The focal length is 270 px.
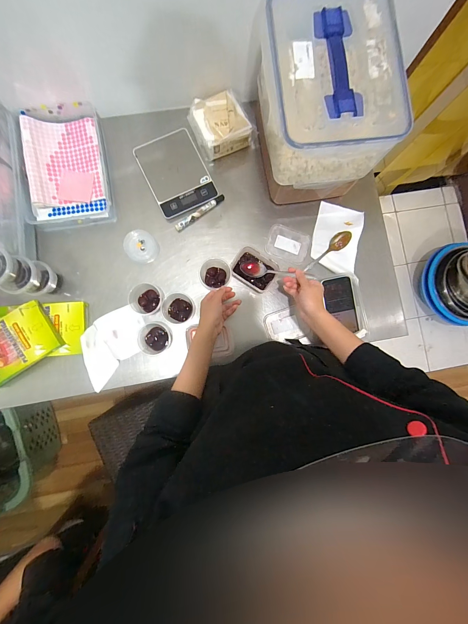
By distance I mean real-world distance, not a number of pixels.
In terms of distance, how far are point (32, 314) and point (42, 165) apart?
0.360 metres

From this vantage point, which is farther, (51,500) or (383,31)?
(51,500)

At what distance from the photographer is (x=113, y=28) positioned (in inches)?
22.60

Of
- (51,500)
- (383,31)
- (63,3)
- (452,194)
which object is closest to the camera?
(383,31)

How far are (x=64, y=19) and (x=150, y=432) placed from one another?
0.842 meters

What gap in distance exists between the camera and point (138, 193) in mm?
677

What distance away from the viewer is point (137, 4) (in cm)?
55.3

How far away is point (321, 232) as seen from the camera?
2.280 feet

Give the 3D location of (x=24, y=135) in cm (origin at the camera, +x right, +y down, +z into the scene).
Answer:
(-48.9, -41.2, 63.4)

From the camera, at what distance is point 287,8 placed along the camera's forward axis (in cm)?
45.2

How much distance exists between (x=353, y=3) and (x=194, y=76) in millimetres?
355

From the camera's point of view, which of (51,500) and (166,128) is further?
(51,500)

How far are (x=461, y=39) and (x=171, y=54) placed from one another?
2.468 ft

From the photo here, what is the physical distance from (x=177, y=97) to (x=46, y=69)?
285mm

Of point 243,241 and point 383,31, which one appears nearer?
point 383,31

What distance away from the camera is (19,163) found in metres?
0.625

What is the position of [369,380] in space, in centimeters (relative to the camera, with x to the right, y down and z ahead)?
(23.2, 11.6, 46.4)

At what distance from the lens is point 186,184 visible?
68.2 centimetres

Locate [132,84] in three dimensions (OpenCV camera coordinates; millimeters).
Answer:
(-238, -536, 638)

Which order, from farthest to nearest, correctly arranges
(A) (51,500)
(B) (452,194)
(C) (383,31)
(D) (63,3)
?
1. (B) (452,194)
2. (A) (51,500)
3. (D) (63,3)
4. (C) (383,31)

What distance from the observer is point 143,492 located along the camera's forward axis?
402 millimetres

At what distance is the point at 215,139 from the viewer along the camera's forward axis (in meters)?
0.642

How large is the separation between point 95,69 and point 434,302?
1.668 metres
